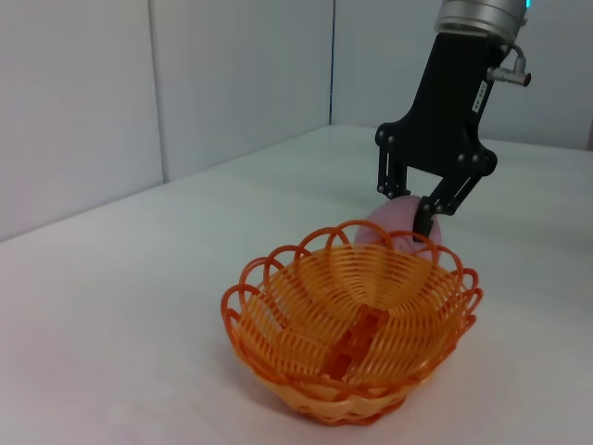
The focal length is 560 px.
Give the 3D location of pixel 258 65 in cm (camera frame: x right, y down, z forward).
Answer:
(-3.9, -19.1, 67.7)

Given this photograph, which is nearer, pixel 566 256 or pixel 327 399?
pixel 327 399

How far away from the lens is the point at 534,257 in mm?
439

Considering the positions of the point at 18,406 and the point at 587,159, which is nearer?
the point at 18,406

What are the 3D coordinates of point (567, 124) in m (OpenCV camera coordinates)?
(0.357, -0.130, 0.735)

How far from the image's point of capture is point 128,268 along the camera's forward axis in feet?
1.377

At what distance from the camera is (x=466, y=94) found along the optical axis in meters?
0.316

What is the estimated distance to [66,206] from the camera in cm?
50.3

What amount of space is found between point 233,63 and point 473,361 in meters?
0.442

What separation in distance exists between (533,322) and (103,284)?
28.8cm

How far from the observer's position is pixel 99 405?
0.292 metres

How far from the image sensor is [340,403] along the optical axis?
0.255 meters

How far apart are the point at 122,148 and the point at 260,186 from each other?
13.9cm

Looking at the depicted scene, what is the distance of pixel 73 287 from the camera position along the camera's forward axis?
1.295ft

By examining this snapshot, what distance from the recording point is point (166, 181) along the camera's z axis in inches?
23.41

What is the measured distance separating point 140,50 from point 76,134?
0.101m

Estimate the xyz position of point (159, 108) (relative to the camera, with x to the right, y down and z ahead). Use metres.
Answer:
(-0.129, -0.115, 0.562)

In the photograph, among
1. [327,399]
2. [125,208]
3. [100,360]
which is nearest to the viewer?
[327,399]

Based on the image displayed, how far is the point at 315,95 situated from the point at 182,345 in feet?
1.799

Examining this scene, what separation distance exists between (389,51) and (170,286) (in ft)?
1.783

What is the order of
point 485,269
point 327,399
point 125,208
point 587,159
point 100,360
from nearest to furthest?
point 327,399 → point 100,360 → point 485,269 → point 125,208 → point 587,159

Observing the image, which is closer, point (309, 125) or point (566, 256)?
point (566, 256)

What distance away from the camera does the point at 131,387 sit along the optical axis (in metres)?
0.304
